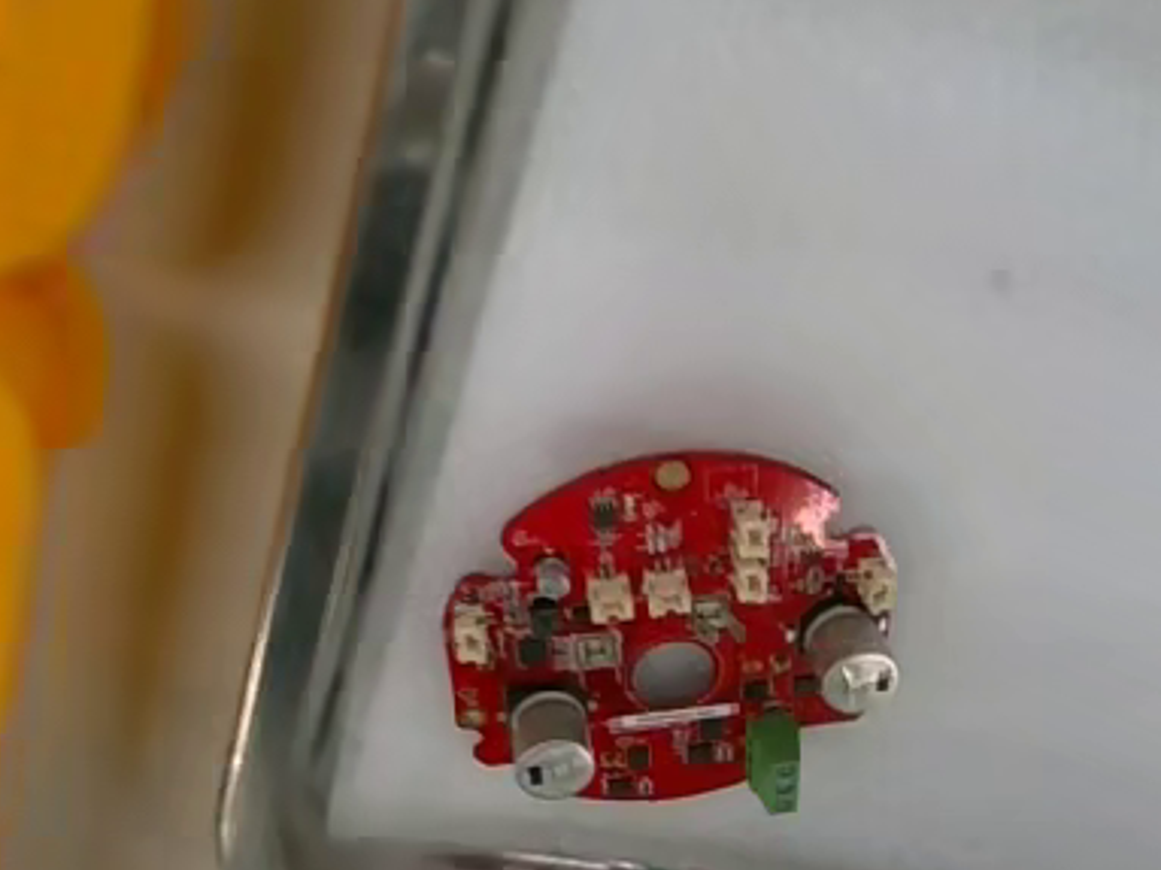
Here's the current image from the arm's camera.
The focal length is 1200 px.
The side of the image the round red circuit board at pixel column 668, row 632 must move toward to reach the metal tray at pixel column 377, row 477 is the left.
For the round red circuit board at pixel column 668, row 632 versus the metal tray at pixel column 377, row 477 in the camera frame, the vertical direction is down.
